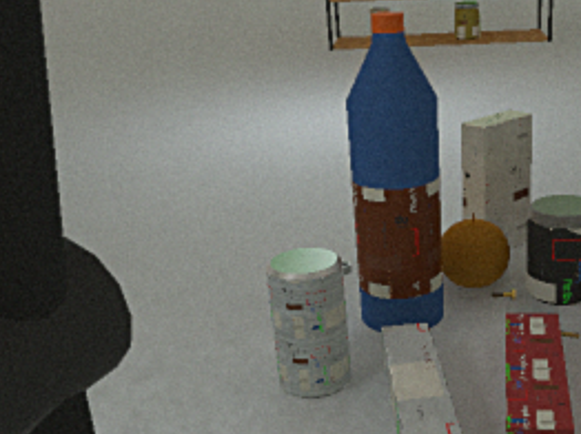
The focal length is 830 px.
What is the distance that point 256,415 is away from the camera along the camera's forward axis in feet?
2.361

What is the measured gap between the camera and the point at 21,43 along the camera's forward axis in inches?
14.68

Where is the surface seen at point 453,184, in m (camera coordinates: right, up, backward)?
(0.255, 0.051, -1.272)

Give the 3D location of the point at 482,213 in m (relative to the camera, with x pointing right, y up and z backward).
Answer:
(0.229, 0.004, -0.964)

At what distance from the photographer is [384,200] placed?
783mm

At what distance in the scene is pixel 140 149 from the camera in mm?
1643

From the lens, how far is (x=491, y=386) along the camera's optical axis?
0.717 m

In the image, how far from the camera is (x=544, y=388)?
641 mm

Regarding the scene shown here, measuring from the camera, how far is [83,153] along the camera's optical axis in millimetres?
1645

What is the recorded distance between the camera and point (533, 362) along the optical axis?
2.236 ft

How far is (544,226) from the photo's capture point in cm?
83.0
